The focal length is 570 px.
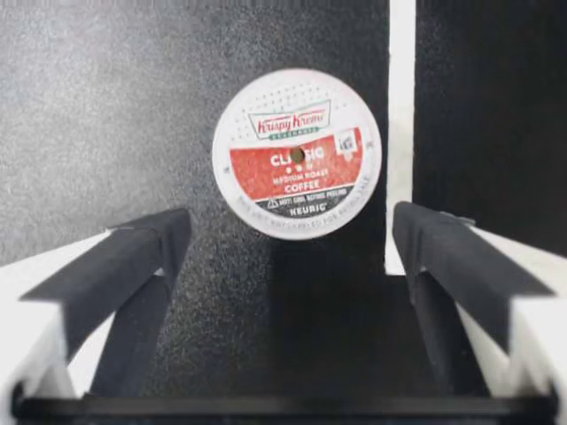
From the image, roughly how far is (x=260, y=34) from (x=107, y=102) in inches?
2.44

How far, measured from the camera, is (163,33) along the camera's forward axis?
207mm

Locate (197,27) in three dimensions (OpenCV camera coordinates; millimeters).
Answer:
(-31, -70, 206)

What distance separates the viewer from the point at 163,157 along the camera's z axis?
209 millimetres

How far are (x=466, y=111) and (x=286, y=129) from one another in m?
0.069

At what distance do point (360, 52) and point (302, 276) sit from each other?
0.083 m

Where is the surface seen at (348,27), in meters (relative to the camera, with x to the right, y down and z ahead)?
(0.024, -0.069, 0.201)

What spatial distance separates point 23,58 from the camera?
212 mm

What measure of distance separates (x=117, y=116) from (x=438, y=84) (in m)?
0.117

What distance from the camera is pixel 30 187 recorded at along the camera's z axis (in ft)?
0.702

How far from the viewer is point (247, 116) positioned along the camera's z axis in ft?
0.581

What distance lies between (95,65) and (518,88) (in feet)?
0.503

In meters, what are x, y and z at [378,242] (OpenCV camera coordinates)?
(0.035, 0.008, 0.203)

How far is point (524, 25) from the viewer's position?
0.647 feet

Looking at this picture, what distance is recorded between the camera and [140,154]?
8.25 inches

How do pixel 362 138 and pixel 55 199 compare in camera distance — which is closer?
pixel 362 138

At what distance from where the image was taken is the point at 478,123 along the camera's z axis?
19.9 cm

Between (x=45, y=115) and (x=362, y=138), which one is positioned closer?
(x=362, y=138)

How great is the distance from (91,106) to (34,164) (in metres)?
0.031

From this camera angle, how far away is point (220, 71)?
20.5 centimetres
